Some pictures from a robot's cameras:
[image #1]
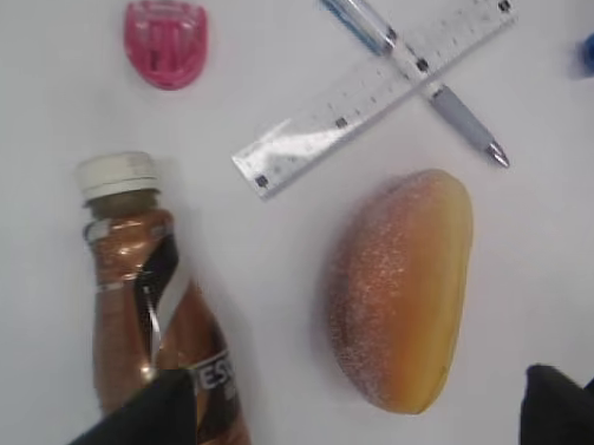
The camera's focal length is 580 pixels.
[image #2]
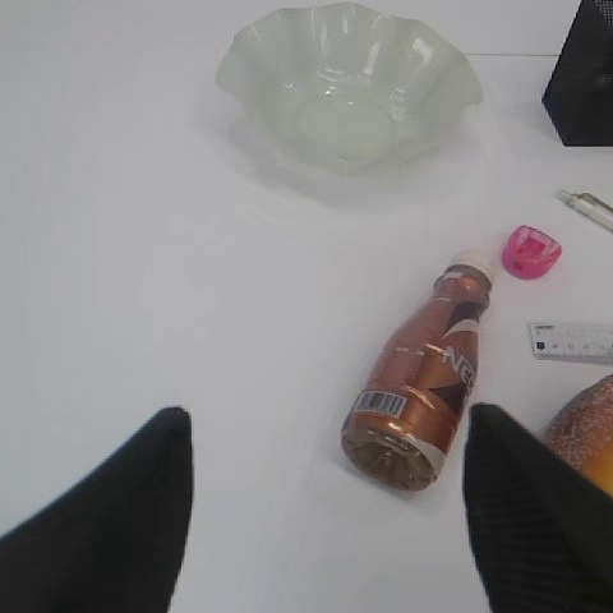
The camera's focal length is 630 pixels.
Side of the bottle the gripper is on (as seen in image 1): right
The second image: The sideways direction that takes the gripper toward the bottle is right.
